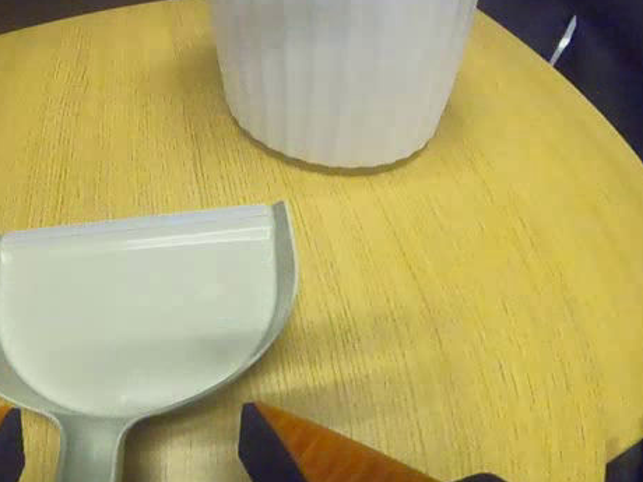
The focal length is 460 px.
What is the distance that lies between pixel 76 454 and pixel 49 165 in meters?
0.226

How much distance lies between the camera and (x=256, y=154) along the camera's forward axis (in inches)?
11.33

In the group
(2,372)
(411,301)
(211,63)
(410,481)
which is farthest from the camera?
(211,63)

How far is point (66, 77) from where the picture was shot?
0.328m

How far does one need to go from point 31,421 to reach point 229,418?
0.095 meters

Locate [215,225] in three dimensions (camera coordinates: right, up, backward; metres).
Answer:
(-0.057, 0.009, -0.236)

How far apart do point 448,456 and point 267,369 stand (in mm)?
104

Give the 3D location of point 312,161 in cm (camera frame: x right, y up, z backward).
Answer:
(-0.4, 5.5, -27.7)

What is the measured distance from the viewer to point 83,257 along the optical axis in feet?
0.712

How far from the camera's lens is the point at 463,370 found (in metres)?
0.213

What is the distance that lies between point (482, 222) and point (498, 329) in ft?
0.248

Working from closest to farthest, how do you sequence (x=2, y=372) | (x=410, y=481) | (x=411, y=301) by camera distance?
1. (x=410, y=481)
2. (x=2, y=372)
3. (x=411, y=301)

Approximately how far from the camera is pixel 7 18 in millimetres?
371

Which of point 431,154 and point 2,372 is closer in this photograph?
point 2,372

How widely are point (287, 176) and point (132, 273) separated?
0.117 metres

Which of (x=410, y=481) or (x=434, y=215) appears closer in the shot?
(x=410, y=481)

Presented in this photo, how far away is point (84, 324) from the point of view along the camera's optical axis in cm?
19.6

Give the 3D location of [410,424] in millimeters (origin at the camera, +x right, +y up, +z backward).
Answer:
(49, -93, -194)

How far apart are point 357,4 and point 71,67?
30.2cm

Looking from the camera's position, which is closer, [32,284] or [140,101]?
[32,284]

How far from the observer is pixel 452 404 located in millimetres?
202

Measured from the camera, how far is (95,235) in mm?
219

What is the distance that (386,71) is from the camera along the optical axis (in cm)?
21.3
